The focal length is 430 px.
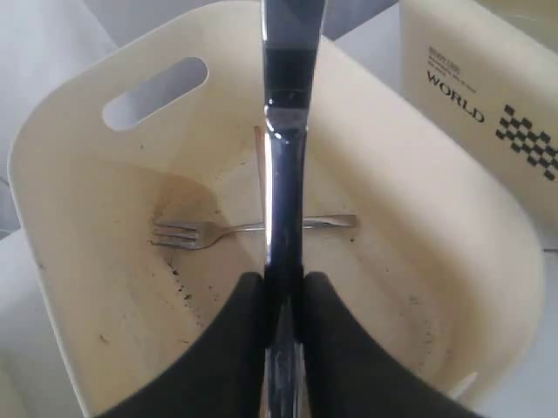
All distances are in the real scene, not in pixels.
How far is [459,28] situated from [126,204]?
0.820ft

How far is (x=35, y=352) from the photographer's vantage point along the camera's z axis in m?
0.326

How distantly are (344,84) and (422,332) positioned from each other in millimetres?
168

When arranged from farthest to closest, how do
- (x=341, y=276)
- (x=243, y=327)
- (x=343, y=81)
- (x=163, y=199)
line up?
(x=163, y=199), (x=341, y=276), (x=343, y=81), (x=243, y=327)

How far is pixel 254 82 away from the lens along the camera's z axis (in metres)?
0.309

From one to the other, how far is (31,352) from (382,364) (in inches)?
13.29

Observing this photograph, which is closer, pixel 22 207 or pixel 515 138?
pixel 22 207

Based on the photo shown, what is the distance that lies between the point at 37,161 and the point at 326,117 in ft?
0.569

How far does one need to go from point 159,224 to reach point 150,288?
6.6 cm

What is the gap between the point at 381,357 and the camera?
76mm

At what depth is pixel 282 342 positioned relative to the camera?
0.342 feet

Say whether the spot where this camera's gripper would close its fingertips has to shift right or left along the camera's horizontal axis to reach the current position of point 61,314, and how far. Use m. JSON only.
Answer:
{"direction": "left", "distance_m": 0.092}

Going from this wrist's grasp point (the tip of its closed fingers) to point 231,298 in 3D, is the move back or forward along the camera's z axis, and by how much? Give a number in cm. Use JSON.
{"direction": "back", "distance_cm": 2.0}

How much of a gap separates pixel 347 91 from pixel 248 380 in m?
0.190

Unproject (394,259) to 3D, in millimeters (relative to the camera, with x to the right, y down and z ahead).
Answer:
(83, 49, 306)

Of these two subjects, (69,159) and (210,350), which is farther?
(69,159)

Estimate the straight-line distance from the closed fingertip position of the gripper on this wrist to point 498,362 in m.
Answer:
0.083

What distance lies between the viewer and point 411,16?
288mm

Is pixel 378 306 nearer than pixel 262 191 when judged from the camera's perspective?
Yes

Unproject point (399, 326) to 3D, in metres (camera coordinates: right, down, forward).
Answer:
(0.081, 0.091, 0.286)

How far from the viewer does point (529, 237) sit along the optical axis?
160mm

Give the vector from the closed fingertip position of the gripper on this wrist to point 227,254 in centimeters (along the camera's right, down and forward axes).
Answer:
(-4.1, 1.9, 21.7)

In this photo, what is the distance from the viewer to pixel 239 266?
32.9 cm

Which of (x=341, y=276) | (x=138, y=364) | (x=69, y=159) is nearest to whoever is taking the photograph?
(x=138, y=364)

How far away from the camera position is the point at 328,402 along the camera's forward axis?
7.0cm

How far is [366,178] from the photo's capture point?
0.281 meters

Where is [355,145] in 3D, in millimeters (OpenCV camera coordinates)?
(48, -27, 267)
